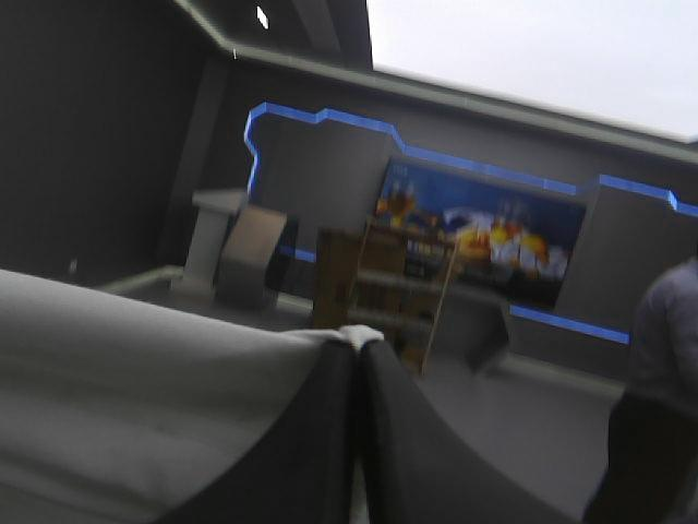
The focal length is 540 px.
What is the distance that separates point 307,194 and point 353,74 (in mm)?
770

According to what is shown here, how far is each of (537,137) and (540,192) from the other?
12.71 inches

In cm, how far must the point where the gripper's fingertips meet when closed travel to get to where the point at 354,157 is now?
317.2

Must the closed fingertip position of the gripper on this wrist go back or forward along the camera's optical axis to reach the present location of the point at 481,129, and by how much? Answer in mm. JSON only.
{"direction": "forward", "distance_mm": 3047}

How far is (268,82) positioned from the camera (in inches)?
129.85

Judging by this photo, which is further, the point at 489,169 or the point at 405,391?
the point at 489,169

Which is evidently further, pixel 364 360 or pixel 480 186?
pixel 480 186

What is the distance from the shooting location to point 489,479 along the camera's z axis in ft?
0.224

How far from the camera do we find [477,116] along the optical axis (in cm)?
317.1

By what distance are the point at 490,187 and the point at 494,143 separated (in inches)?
10.12

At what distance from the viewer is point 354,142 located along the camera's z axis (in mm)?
3247

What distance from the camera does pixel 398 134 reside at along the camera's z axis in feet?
10.586

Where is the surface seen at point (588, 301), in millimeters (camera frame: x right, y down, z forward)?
(1402, 381, 3162)

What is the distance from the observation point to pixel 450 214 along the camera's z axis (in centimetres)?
318.4

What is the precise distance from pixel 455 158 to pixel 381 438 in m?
3.203

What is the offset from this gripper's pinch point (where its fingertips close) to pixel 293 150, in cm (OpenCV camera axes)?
(-33.0, -56.0, 317.0)

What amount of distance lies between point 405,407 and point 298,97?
332.2cm

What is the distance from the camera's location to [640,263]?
3.118 m

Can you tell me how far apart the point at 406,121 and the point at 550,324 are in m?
1.468

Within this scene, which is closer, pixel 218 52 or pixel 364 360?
pixel 364 360

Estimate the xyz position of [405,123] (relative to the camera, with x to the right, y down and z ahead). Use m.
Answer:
(0.343, -0.671, 3.216)

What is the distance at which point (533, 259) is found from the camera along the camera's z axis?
3164 mm

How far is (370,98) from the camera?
3.235 meters

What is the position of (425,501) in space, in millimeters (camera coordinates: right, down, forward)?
(9, 31, 63)

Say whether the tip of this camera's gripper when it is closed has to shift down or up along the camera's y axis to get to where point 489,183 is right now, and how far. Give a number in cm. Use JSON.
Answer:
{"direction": "up", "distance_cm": 33.9}
